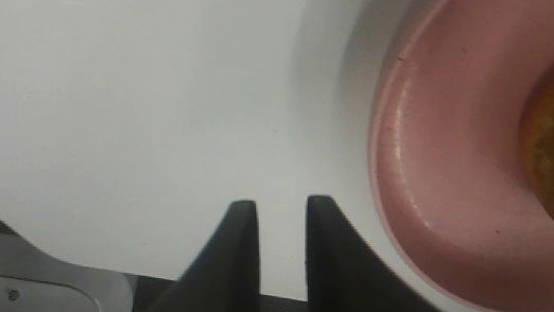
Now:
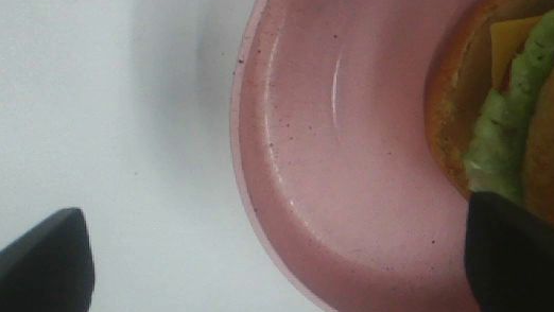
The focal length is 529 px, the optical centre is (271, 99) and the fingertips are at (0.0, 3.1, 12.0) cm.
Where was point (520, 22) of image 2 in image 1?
out of view
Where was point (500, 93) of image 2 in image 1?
out of view
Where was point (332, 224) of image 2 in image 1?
[426, 199]
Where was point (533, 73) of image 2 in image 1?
out of view
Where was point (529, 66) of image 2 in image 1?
out of view
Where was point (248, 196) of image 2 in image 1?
[375, 166]
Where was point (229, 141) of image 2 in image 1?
[369, 119]
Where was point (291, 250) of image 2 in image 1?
[393, 212]
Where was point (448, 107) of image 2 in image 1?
[549, 123]
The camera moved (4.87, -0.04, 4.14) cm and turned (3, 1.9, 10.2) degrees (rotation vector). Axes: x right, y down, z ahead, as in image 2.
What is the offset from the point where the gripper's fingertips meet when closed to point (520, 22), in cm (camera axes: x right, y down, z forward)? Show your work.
Same point in image 1: out of view, so can't triangulate
Depth by eye ≈ 17.9 cm
Right of the camera = (x - centre x) * depth / focal length = (520 - 271) * 17.9 / 529 = 8.4 cm
Down from the camera = (y - centre y) * depth / focal length = (22 - 99) * 17.9 / 529 = -2.6 cm
From the fingertips = (right, down, depth) - fingertips = (8.4, -2.6, 17.9) - (0.0, 3.1, 12.0) = (8.4, -5.7, 5.9) cm
Would closing now pinch that exact spot? no
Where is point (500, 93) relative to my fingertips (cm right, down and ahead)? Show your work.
Same point in image 1: out of view, so can't triangulate
Depth by eye ≈ 17.4 cm
Right of the camera = (x - centre x) * depth / focal length = (500 - 271) * 17.4 / 529 = 7.5 cm
Down from the camera = (y - centre y) * depth / focal length = (93 - 99) * 17.4 / 529 = -0.2 cm
From the fingertips = (right, down, depth) - fingertips = (7.5, -0.2, 17.4) - (0.0, 3.1, 12.0) = (7.5, -3.3, 5.4) cm
Would closing now pinch that exact spot? no
